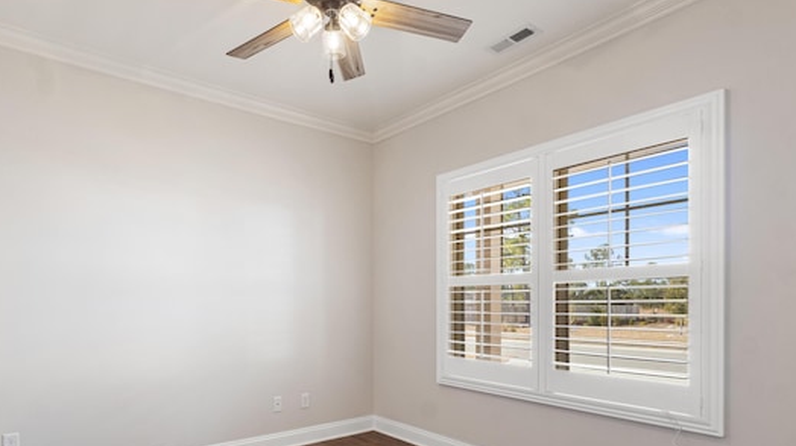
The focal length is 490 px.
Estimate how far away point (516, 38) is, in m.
3.00
